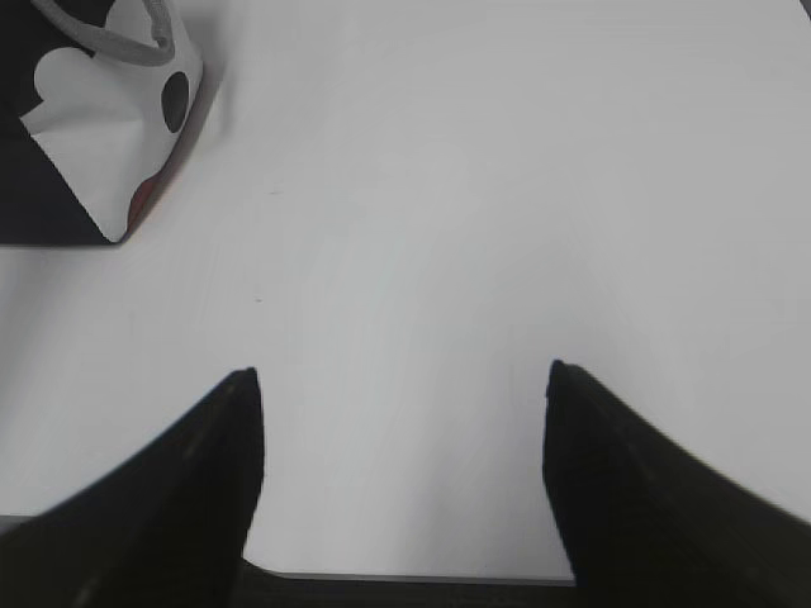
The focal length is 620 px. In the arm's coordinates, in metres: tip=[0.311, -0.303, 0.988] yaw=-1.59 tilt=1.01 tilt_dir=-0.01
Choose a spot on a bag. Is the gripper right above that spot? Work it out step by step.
Bag: pixel (96, 98)
Where the gripper would land: (403, 581)
Offset right in the picture ≈ -0.200 m
Offset up in the picture ≈ 0.286 m
Picture right, in the arm's axes = (cos(yaw), sin(yaw)) = (cos(-1.59), sin(-1.59)) = (-0.019, -1.000)
Picture up, in the arm's axes = (-sin(yaw), cos(yaw)) = (1.000, -0.019)
Move = offset right × picture right + offset up × picture up = -0.200 × (-0.019, -1.000) + 0.286 × (1.000, -0.019) = (0.290, 0.195) m
Target = tip + move = (0.311, -0.303) + (0.290, 0.195) = (0.601, -0.108) m
Distance to move = √(0.290² + 0.195²) = 0.349 m
Lined up (within 0.02 m)? 0.349 ≥ 0.02, so no
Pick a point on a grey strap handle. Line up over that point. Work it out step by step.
Grey strap handle: pixel (103, 41)
Where the gripper would land: (403, 581)
Offset right in the picture ≈ -0.182 m
Offset up in the picture ≈ 0.293 m
Picture right, in the arm's axes = (cos(yaw), sin(yaw)) = (cos(-1.59), sin(-1.59)) = (-0.019, -1.000)
Picture up, in the arm's axes = (-sin(yaw), cos(yaw)) = (1.000, -0.019)
Move = offset right × picture right + offset up × picture up = -0.182 × (-0.019, -1.000) + 0.293 × (1.000, -0.019) = (0.296, 0.176) m
Target = tip + move = (0.311, -0.303) + (0.296, 0.176) = (0.607, -0.127) m
Distance to move = √(0.296² + 0.176²) = 0.344 m
Lined up before the move (within 0.02 m)? 0.344 ≥ 0.02, so no
